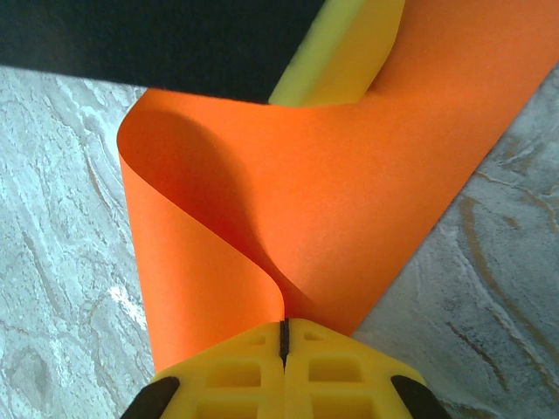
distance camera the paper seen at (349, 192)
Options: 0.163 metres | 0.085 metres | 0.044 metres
0.085 metres
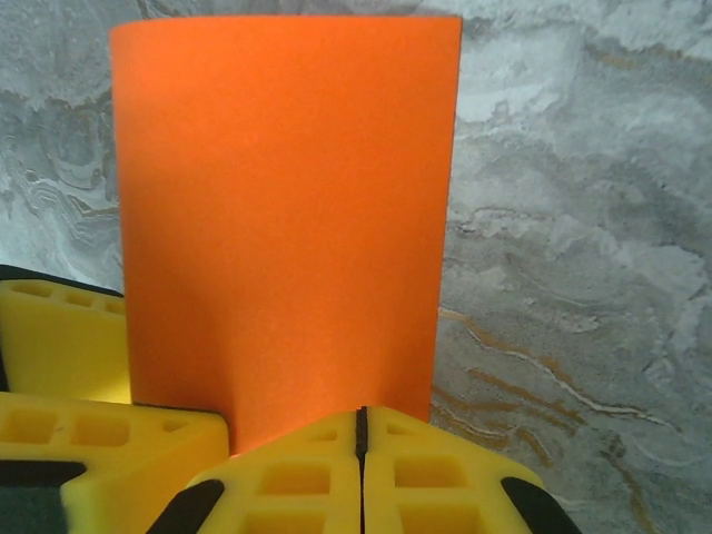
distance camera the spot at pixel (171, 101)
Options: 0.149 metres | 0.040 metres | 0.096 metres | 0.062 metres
0.096 metres
